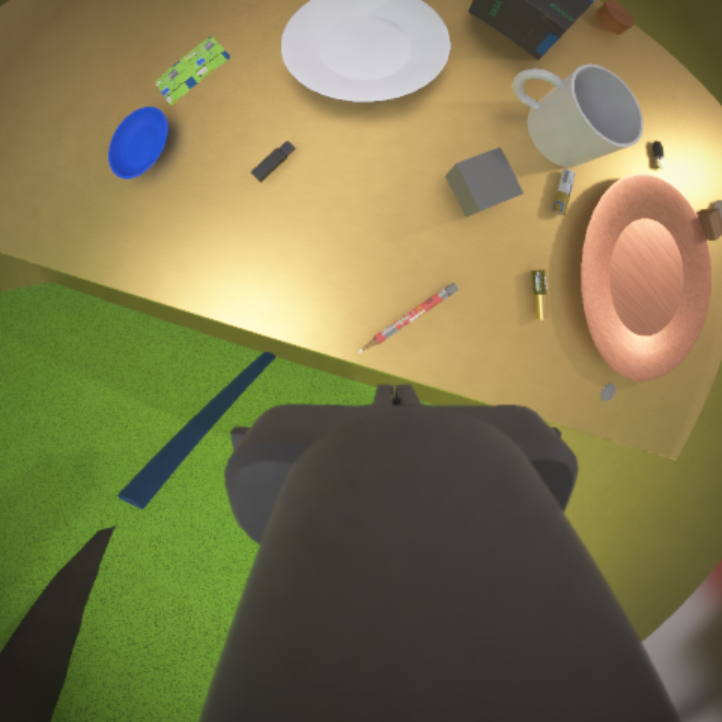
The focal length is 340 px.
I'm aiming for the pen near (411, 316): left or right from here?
Right.
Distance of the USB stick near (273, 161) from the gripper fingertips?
0.257 metres.
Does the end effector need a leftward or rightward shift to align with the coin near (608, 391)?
Right.
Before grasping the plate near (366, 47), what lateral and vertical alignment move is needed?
0.018 metres to the left, 0.301 metres up.
